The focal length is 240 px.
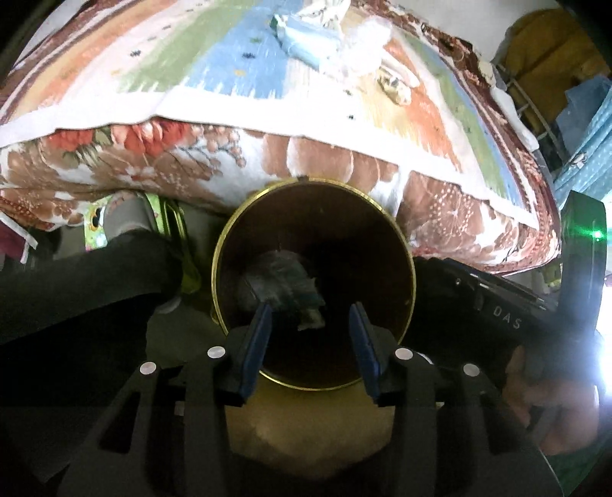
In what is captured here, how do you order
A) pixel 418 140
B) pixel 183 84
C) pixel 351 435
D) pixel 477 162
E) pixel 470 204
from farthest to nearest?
pixel 477 162, pixel 470 204, pixel 418 140, pixel 351 435, pixel 183 84

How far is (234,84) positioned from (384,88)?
0.246m

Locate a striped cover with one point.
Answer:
[199,61]

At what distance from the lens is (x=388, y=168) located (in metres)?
0.270

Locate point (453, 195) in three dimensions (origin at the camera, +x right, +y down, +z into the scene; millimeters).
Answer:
(223, -88, 309)

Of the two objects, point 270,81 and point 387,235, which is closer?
point 270,81

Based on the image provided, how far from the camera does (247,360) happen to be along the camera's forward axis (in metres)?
0.076

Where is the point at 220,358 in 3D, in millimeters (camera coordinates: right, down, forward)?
(-31, 37, 72)

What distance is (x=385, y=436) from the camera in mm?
228

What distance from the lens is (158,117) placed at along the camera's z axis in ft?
0.580

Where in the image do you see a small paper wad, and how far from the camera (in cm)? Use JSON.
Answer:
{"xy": [397, 86], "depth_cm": 30.0}

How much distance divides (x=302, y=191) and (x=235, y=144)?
0.099 meters

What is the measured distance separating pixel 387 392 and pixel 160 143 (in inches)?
11.11

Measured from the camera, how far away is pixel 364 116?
0.846 ft

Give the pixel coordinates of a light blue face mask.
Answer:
(310, 38)

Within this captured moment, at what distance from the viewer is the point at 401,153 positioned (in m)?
0.270

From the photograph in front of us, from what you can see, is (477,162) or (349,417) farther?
(477,162)

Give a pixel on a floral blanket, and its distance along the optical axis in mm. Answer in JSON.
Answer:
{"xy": [183, 161], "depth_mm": 224}

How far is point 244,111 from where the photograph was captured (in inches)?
8.18

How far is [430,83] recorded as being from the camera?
0.416 m

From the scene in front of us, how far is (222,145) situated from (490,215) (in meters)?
0.461
